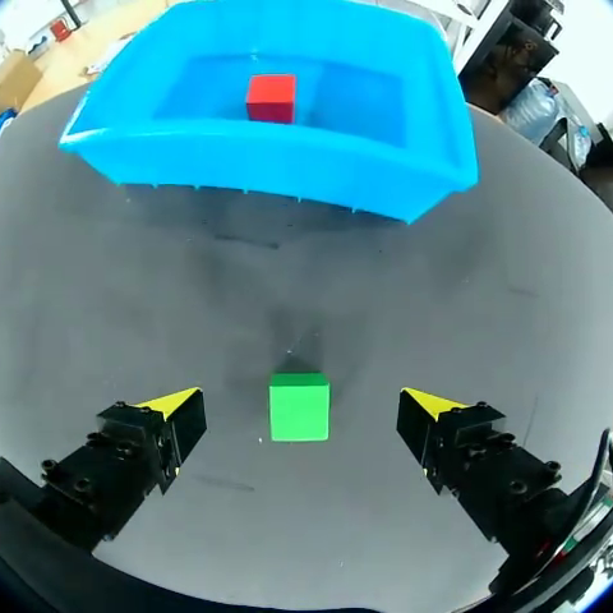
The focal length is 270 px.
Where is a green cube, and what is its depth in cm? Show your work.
Location: (299, 404)
Opposite edges: (268, 408), (330, 408)
Size in pixels = 330 − 268 = 62 px
Real size ≈ 2.9 cm
Distance = focal length × real size / size in pixels = 270 × 2.9 / 62 = 12.6 cm
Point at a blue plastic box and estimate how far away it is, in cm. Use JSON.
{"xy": [266, 158], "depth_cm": 11.4}
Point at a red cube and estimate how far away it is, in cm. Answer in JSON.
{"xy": [271, 97], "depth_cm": 13.0}
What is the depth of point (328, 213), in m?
0.158
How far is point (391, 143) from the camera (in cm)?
16.5
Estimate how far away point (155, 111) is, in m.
0.156
